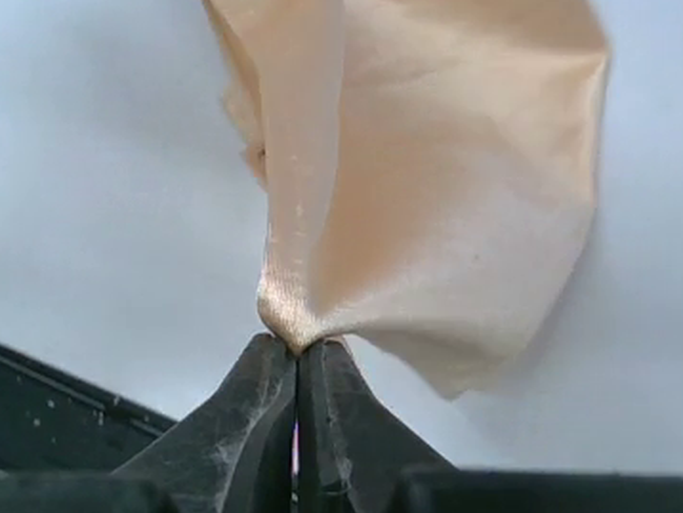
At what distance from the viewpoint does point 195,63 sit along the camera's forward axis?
19.18 inches

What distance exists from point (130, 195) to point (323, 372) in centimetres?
38.7

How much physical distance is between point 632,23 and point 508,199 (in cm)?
13.2

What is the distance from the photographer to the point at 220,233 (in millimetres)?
461

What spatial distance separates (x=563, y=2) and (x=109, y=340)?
34.0 centimetres

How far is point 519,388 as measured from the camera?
0.408 metres

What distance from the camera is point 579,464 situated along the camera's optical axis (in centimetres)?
39.5

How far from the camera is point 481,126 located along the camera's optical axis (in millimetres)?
426

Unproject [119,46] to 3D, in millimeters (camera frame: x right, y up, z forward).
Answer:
(-151, 142, 502)

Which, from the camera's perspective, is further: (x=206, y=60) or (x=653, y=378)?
(x=206, y=60)

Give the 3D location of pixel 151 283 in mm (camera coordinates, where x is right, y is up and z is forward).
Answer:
(-119, -17, 463)

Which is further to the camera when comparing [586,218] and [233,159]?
[233,159]

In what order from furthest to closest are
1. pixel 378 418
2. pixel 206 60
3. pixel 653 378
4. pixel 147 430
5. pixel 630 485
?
pixel 206 60 > pixel 147 430 > pixel 653 378 > pixel 378 418 > pixel 630 485

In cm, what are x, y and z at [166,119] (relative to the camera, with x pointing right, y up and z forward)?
(-11.4, 8.9, 48.3)

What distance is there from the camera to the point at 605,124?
427 mm

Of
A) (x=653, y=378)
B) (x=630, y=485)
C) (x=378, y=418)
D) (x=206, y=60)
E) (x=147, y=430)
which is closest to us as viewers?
(x=630, y=485)

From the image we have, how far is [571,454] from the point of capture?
0.396m

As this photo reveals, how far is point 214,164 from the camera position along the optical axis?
47.0 centimetres

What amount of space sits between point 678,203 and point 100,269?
343mm

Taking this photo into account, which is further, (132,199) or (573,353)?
(132,199)

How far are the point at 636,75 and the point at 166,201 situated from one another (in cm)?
28.9

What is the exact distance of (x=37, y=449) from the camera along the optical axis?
454 millimetres

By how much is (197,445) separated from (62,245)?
42.7cm
